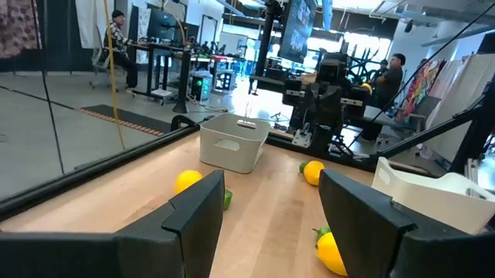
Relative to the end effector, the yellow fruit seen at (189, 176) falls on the left.
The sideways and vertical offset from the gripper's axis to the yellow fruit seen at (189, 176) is 10.7 centimeters to the left and 13.4 centimeters down.
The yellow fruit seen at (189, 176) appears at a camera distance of 40.2 centimeters.
